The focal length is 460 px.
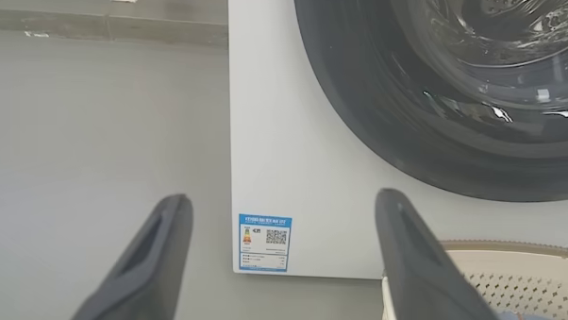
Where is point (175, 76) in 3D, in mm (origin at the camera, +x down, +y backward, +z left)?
(-192, -1092, 254)

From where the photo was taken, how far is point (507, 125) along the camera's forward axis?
18.22 inches

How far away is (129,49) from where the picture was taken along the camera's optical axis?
3.900ft

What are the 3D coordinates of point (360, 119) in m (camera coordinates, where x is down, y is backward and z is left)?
(-0.038, -0.446, -0.072)

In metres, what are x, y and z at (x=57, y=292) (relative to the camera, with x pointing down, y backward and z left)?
(0.172, -0.637, 0.297)

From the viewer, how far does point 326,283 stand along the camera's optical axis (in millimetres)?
672

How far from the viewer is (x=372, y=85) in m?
0.427

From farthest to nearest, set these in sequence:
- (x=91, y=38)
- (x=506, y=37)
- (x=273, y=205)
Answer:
1. (x=91, y=38)
2. (x=273, y=205)
3. (x=506, y=37)

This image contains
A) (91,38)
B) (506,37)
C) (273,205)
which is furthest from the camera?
(91,38)

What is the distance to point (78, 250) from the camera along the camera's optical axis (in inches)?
27.21

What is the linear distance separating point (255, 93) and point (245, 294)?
1.010 ft

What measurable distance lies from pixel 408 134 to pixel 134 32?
3.066 ft

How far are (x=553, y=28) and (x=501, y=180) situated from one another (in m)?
0.164

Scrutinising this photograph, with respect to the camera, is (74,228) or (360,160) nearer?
(360,160)

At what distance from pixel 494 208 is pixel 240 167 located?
1.007 feet

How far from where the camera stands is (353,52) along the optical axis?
1.343 ft

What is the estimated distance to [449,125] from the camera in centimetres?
45.7

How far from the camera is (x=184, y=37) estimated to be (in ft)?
3.874

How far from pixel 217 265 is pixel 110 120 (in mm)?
426

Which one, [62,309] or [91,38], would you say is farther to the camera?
[91,38]

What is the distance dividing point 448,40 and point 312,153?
182mm

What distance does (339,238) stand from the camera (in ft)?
1.963

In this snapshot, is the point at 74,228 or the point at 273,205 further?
the point at 74,228
